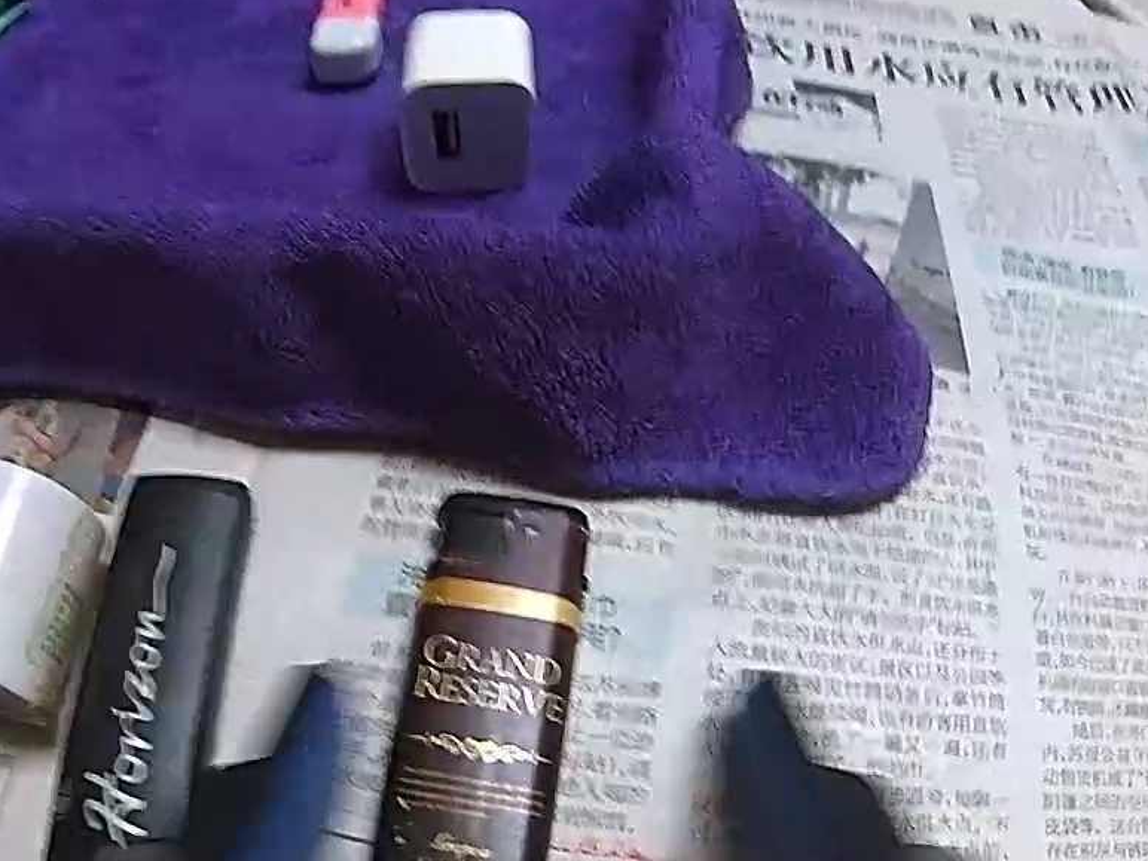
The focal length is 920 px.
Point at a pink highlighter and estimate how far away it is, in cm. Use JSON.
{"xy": [344, 45], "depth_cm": 19.3}
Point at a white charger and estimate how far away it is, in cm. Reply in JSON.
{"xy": [467, 106], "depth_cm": 16.3}
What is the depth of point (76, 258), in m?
0.130
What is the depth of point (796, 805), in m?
0.091
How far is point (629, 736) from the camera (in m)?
0.123
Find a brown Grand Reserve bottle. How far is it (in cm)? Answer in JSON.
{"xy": [485, 704], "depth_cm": 11.6}
